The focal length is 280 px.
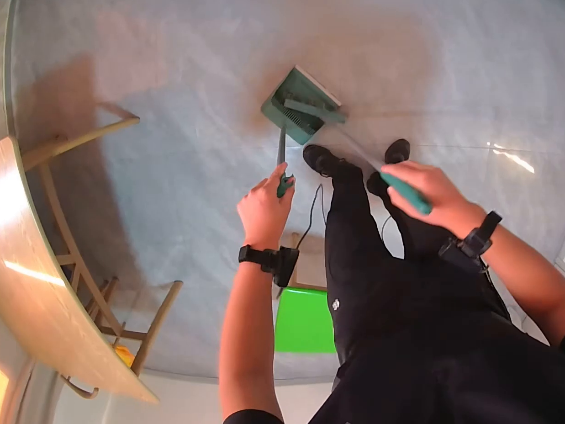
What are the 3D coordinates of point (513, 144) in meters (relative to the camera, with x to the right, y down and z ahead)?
(1.228, -0.365, 1.104)

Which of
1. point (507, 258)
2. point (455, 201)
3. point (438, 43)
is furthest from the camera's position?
point (438, 43)

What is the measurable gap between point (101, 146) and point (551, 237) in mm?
2967

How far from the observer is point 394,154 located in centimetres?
115.2

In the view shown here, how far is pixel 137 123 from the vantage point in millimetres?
1163

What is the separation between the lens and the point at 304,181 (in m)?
1.21

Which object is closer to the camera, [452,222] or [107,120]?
[452,222]

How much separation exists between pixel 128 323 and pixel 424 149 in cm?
232.2

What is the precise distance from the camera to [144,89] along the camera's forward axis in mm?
1089

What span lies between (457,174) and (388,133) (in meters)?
0.46

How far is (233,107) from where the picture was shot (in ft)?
3.74

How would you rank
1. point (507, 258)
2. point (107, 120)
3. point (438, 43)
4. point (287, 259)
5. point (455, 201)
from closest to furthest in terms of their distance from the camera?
point (507, 258) < point (455, 201) < point (287, 259) < point (438, 43) < point (107, 120)

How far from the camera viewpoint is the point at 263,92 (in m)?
1.12

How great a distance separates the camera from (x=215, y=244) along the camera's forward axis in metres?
1.47

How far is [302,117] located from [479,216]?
0.81 m

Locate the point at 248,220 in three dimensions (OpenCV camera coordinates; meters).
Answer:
(-0.058, 0.015, 0.469)

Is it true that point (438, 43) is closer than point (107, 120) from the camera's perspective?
Yes

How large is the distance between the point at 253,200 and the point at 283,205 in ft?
0.17

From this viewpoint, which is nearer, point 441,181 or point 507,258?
point 507,258

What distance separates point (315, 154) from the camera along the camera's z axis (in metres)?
1.16

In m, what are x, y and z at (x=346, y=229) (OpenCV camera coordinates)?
(0.170, 0.048, 0.732)

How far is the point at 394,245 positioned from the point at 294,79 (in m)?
0.77

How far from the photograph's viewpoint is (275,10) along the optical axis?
951 mm
